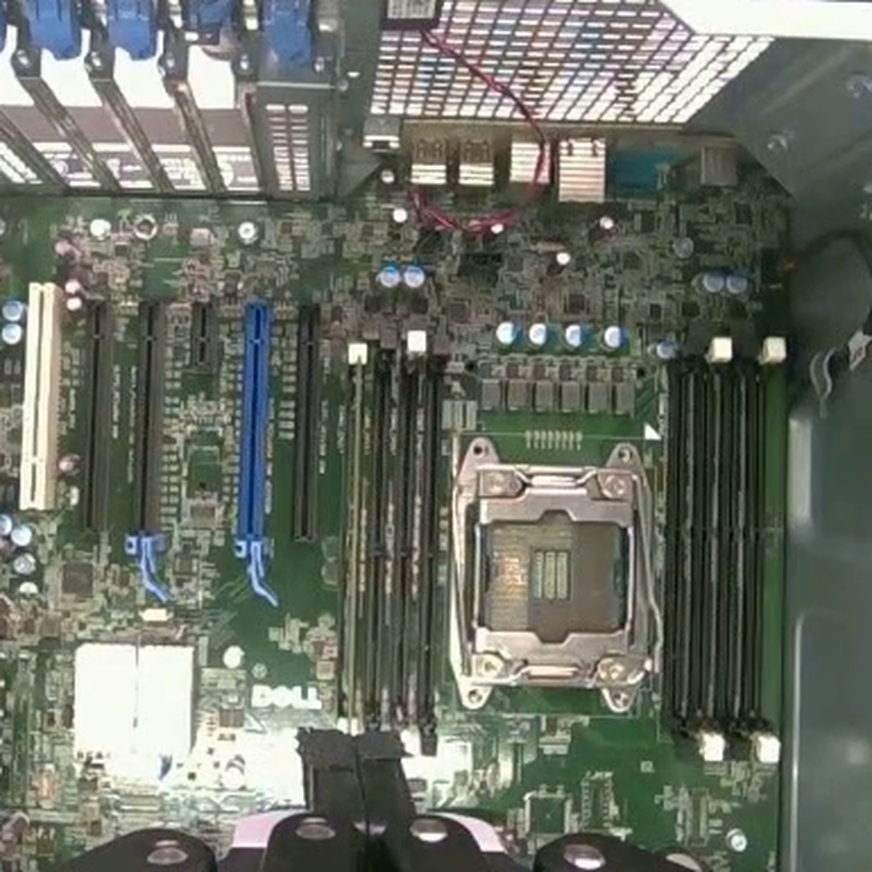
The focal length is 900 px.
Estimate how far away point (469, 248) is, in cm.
34.8
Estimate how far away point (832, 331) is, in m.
0.318
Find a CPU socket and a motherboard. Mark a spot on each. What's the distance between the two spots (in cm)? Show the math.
CPU socket: at (553, 605), depth ≈ 34.0 cm
Motherboard: at (327, 465), depth ≈ 34.5 cm
Offset in the image plane ≈ 10.1 cm
Depth offset = 34.5 - 34.0 = 0.5 cm
Straight-line distance = √(offset in the image plane² + depth offset²) = √(10.1² + 0.5²) = 10.1 cm
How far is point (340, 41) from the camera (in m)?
0.243
